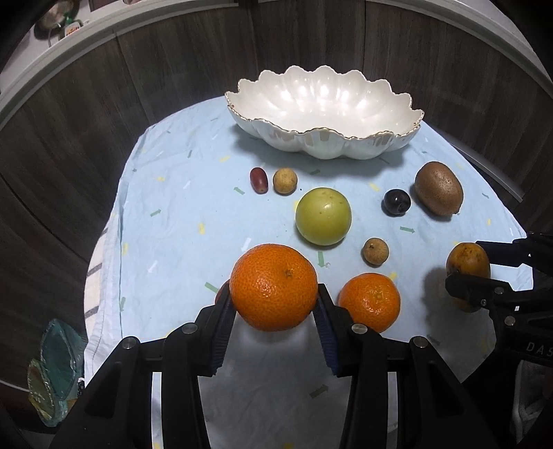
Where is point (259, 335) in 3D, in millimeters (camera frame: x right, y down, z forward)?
(-11, 73, 144)

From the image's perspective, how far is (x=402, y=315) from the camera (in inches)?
5.46

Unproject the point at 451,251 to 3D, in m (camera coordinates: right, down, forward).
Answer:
(0.134, 0.012, 0.118)

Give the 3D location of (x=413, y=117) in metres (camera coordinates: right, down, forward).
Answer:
(0.193, -0.162, 0.214)

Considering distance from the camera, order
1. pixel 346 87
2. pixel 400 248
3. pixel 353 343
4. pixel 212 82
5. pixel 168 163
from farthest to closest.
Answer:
pixel 212 82
pixel 346 87
pixel 168 163
pixel 400 248
pixel 353 343

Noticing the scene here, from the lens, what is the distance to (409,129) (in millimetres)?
205

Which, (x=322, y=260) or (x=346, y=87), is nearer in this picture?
(x=322, y=260)

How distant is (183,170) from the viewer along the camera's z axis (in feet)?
0.85

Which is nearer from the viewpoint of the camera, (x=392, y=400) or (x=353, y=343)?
(x=353, y=343)

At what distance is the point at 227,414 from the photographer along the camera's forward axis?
10.9 centimetres

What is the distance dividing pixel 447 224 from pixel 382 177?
0.10m

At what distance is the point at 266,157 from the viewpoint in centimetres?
26.0

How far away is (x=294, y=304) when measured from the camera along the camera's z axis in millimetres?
91

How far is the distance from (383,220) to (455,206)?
8.6 cm

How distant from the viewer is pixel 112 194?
1.441 ft

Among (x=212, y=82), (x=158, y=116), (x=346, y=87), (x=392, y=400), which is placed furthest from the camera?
(x=212, y=82)

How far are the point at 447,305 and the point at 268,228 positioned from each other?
0.18m

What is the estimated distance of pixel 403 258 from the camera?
0.17 metres

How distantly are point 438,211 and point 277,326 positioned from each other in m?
0.20

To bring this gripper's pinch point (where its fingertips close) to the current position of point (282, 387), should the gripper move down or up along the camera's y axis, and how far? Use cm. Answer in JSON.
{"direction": "down", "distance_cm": 7.1}

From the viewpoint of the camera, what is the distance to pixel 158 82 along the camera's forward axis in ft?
1.23

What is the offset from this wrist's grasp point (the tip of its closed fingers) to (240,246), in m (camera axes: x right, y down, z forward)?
(-0.029, -0.025, 0.059)

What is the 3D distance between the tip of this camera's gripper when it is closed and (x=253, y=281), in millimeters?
41

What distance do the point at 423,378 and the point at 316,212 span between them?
0.432 ft

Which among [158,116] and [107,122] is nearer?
[107,122]

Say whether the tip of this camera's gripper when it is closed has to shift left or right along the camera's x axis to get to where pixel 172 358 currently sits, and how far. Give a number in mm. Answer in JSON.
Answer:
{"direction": "left", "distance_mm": 33}

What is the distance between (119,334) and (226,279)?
0.395ft
